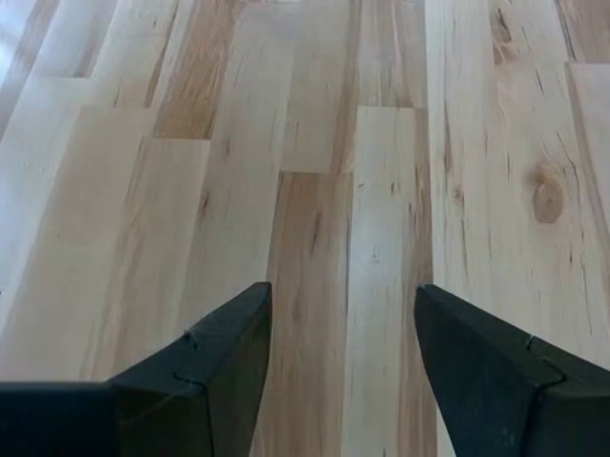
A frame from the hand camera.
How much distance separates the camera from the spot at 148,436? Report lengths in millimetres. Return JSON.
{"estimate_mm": 39}
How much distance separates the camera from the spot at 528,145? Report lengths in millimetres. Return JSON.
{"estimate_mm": 242}
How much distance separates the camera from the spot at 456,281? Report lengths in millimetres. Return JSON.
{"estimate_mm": 214}
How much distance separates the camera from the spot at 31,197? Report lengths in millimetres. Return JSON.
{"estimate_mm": 245}
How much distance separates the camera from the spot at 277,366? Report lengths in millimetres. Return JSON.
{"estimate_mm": 203}
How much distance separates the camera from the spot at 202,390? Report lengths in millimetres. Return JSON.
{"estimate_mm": 56}
